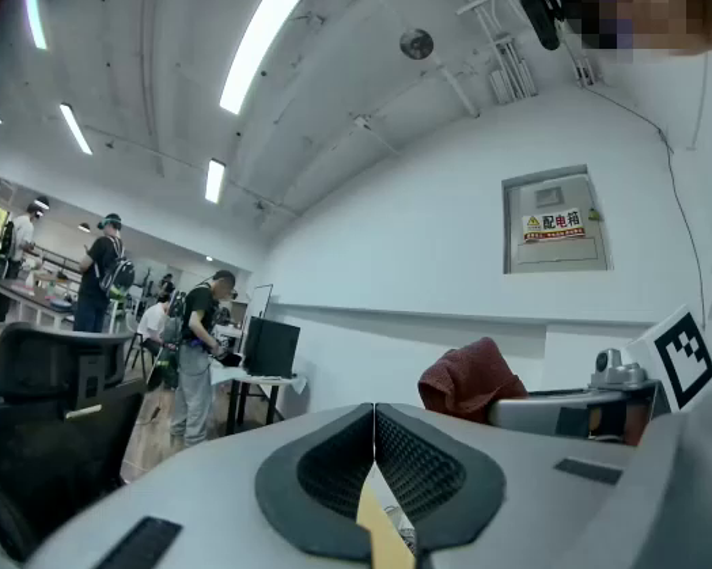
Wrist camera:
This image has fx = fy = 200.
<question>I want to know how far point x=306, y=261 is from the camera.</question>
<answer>approx. 2.73 metres</answer>
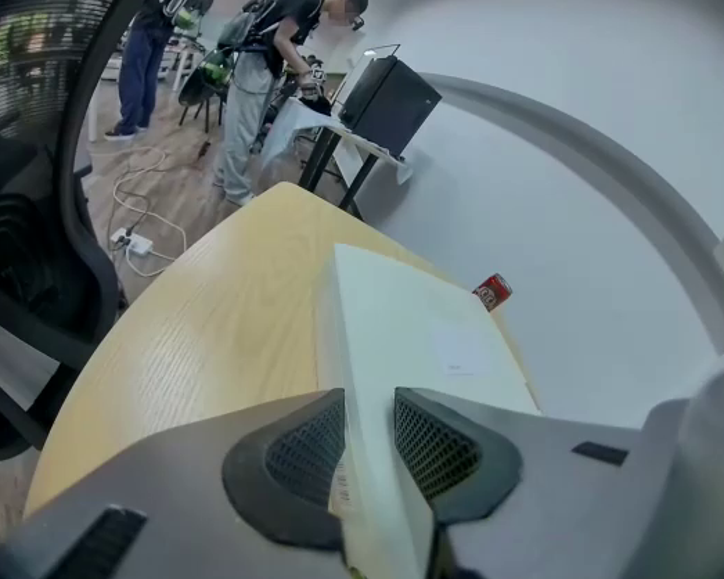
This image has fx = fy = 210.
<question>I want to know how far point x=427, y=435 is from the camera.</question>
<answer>approx. 0.08 metres</answer>
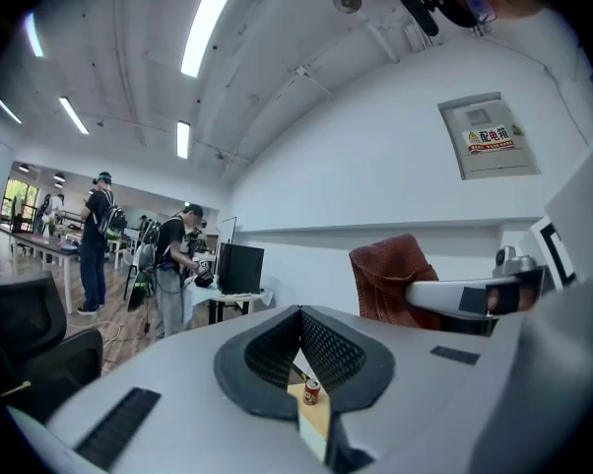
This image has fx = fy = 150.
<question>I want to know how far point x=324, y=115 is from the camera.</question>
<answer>approx. 1.45 metres</answer>
